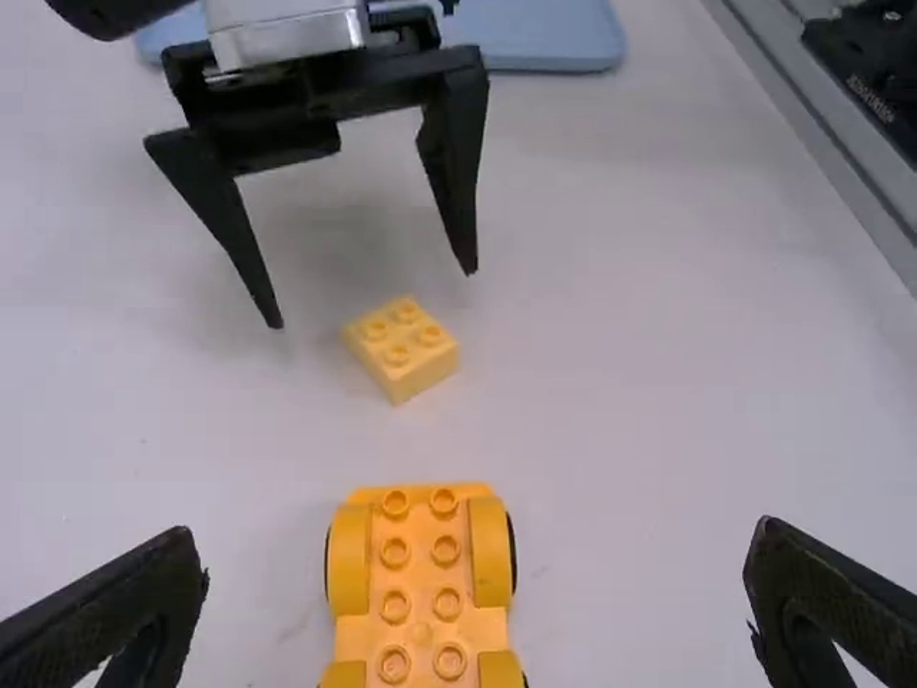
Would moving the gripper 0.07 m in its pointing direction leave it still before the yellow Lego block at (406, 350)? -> Yes
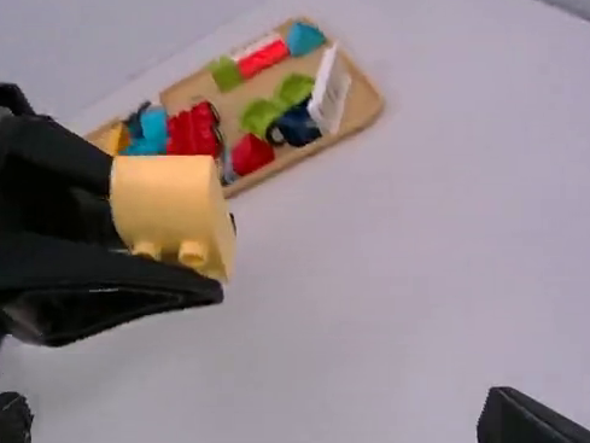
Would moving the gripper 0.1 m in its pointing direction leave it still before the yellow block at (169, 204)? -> No
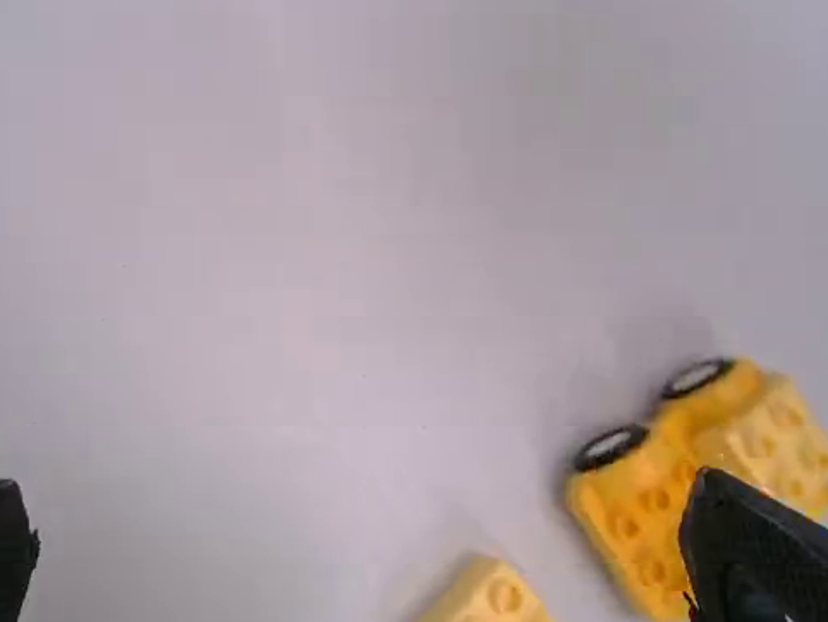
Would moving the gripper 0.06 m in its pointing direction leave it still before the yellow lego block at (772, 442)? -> Yes
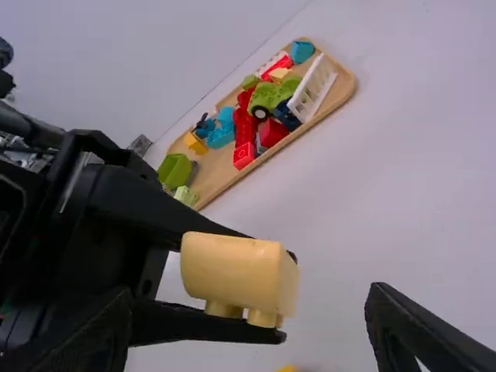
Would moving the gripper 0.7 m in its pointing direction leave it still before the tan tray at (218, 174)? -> No
